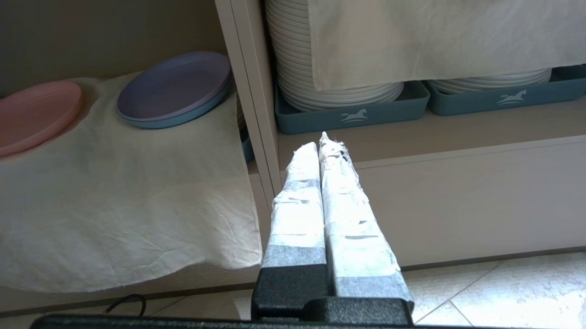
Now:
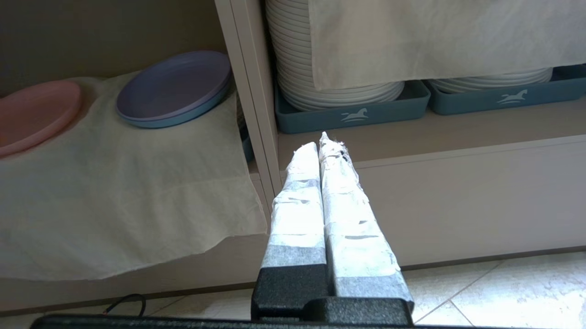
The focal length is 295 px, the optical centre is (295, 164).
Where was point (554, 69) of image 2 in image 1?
[553, 70]
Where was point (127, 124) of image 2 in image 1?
[128, 124]
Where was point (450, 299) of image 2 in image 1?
[450, 300]
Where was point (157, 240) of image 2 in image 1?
[157, 240]
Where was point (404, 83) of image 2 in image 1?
[404, 84]
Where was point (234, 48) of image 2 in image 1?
[234, 49]
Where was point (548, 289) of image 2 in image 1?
[548, 289]
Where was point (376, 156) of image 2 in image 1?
[375, 156]
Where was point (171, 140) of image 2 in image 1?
[171, 141]
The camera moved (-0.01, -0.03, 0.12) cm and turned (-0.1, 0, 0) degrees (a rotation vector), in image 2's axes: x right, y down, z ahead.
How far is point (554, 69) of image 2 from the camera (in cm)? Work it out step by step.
In image 1: (553, 70)
Lens distortion: small
With the camera's turn undone = (553, 70) rotated by (0.1, 0, 0) degrees = (553, 69)
Disparity in x = 553 - 554 = -1 px, too small to triangulate
Estimated depth ~ 46.9 cm
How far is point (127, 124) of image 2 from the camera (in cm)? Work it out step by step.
In image 1: (128, 124)
Lens distortion: small
With the camera's turn undone = (128, 124) rotated by (0.1, 0, 0) degrees = (128, 123)
Disparity in x = 128 - 127 = 1 px, too small to triangulate
Estimated depth ~ 44.2 cm
